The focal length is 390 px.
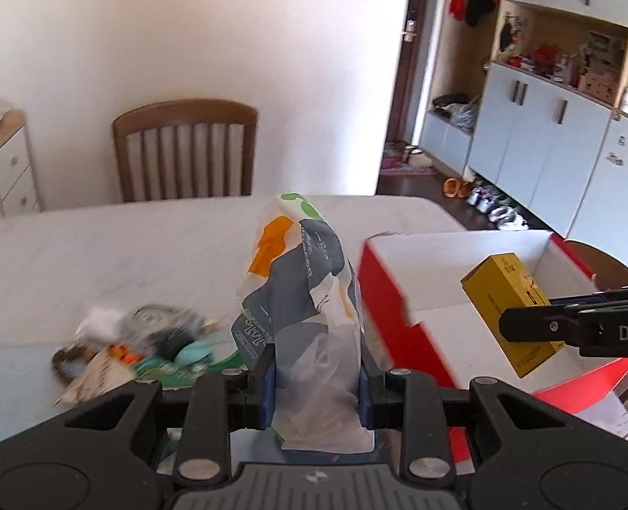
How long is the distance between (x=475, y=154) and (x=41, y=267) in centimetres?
267.7

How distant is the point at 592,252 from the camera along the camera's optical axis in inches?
24.54

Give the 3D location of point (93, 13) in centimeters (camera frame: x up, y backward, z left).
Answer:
(71.4, -86.2, 65.1)

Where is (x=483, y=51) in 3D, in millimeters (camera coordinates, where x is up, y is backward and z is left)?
(1599, -2577, -1324)

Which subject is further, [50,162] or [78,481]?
[50,162]

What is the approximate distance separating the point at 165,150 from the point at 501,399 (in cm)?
123.0

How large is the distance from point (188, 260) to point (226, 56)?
865mm

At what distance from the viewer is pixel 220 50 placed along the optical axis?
107.6cm

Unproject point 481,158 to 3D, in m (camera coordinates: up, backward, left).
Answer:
(0.671, -2.479, -1.151)

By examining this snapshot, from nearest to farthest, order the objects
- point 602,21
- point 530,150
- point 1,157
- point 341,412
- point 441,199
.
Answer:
point 341,412, point 1,157, point 602,21, point 530,150, point 441,199

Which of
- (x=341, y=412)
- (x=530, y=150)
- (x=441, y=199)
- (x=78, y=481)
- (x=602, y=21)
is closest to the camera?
(x=78, y=481)

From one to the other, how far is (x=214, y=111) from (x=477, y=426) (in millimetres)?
1175

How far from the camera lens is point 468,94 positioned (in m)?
2.867

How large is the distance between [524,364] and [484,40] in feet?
10.368

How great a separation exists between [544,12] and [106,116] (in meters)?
2.498

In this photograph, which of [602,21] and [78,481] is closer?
[78,481]

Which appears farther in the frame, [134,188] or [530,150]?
[530,150]

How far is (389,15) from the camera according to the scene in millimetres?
1161

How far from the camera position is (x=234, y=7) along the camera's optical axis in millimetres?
1004

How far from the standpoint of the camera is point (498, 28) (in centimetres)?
206.3

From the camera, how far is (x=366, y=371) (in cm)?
11.9

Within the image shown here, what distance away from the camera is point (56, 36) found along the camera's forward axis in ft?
2.792

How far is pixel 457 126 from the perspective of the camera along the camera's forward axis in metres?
2.652
